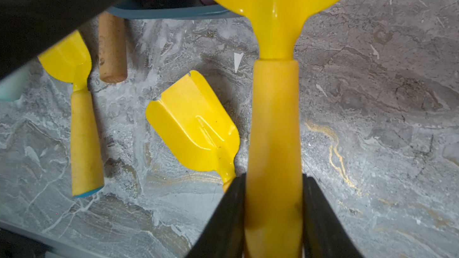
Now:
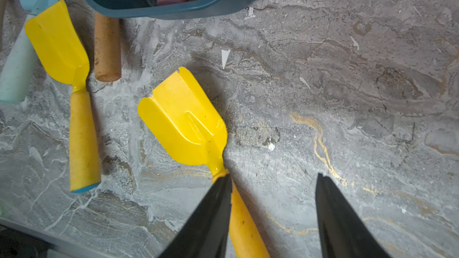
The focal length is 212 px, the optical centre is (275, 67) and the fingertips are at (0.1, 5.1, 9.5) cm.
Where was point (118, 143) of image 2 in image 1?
[122, 146]
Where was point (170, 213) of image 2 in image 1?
[177, 218]
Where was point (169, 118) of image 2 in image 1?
[178, 122]
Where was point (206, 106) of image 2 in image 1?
[217, 111]
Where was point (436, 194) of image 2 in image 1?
[451, 206]
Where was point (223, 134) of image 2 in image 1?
[235, 140]
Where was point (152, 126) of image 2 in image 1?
[160, 130]
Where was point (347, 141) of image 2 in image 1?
[363, 151]
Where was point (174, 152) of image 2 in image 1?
[183, 157]
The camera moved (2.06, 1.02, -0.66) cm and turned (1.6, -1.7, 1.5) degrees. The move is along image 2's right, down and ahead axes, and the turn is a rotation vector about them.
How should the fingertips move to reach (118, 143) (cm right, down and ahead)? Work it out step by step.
Same point in image 1: (122, 146)
Lens distortion: small
Corrected for the turn = (122, 146) rotated by (-1.6, 1.7, -1.5) degrees = (132, 155)
Shift in x = 132 - 118 = 14 px
Pixels from centre = 132 - 275 = -143 px
Depth = (focal length · move right - pixels from centre · move ahead) / shift = (212 · 2.06 - (-143) · (-0.66)) / 14 = (436.72 - 94.38) / 14 = 342.34 / 14 = 24.5 cm
Right of the camera ≈ -18.2 cm
Down from the camera ≈ 8.3 cm
Offset = (right, down, depth) - fingertips = (-18.2, 8.3, 24.5) - (0.1, 5.1, 9.5) = (-18.3, 3.2, 15.0) cm
Would closing now pinch that exact spot? no
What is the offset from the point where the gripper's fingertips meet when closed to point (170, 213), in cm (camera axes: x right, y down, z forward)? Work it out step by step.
Same point in image 1: (177, 218)
Lens distortion: small
Corrected for the turn = (177, 218) rotated by (-1.6, 1.7, -1.5) degrees = (187, 228)
Shift in x = 187 - 170 = 17 px
Pixels from centre = 187 - 275 = -88 px
Depth = (focal length · move right - pixels from centre · move ahead) / shift = (212 · 2.06 - (-88) · (-0.66)) / 17 = (436.72 - 58.08) / 17 = 378.64 / 17 = 22.3 cm
Right of the camera ≈ -11.0 cm
Down from the camera ≈ 14.4 cm
Offset = (right, down, depth) - fingertips = (-11.0, 14.4, 22.3) - (0.1, 5.1, 9.5) = (-11.1, 9.3, 12.8) cm
Would closing now pinch that exact spot? no
